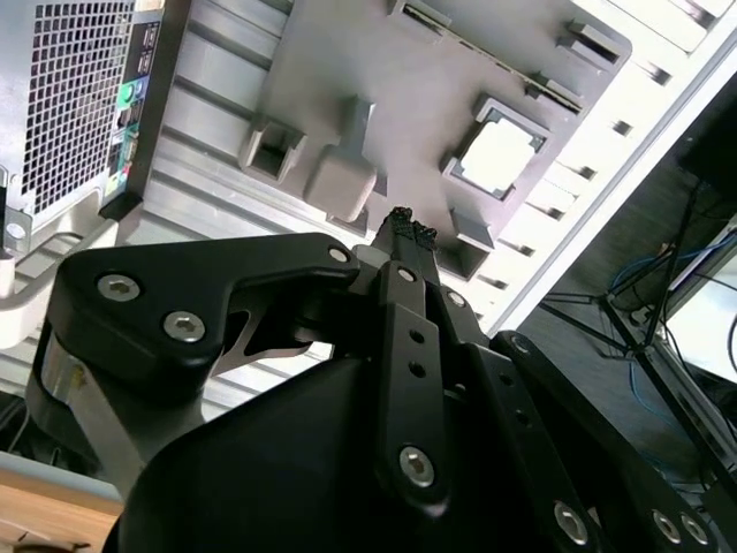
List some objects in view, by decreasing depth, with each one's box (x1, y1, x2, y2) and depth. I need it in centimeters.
black metal stand: [539, 187, 737, 502]; 110.8 cm
gray plastic block: [450, 209, 494, 280]; 34.6 cm
gray plastic block: [238, 115, 306, 183]; 34.0 cm
gray plastic block: [525, 75, 583, 120]; 30.2 cm
gray plastic block: [559, 21, 622, 71]; 28.9 cm
gray plastic block: [304, 98, 379, 222]; 21.7 cm

